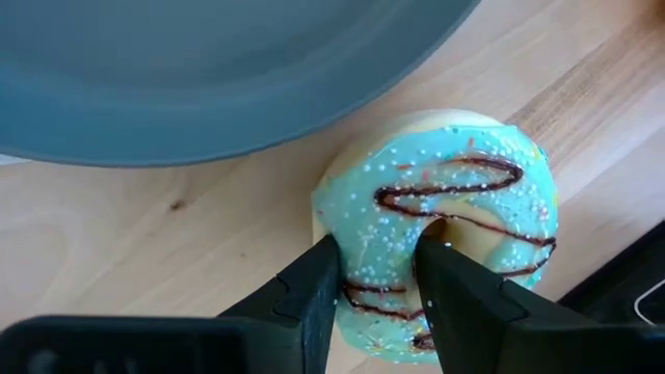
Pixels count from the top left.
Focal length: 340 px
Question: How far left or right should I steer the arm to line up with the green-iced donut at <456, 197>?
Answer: Right 2.0 cm

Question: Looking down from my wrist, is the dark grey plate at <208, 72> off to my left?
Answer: Yes

